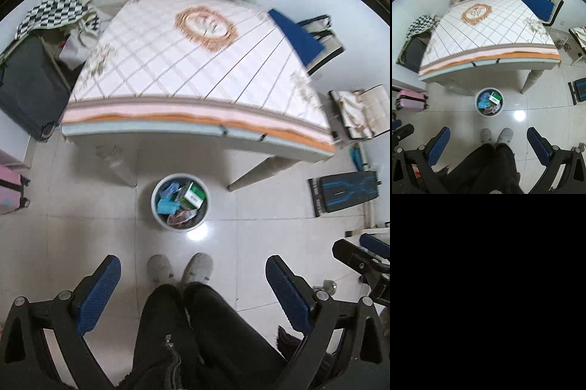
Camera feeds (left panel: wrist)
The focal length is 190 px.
So which is further, the checked cloth at pixel <190, 60> or the round white trash bin at pixel <157, 192>?

the round white trash bin

Estimate the camera's range to the spot at <46, 104>.

0.666 meters

Tell which is farther away: the spot at <229, 125> or the spot at <330, 123>.

the spot at <330, 123>

How far back from the lens is the spot at <286, 240>?

0.923 meters

Depth comparison between the spot at <103, 72> and the spot at <50, 197>: which is farther?

the spot at <50, 197>

distance from camera to the spot at <320, 237>?

0.975 meters

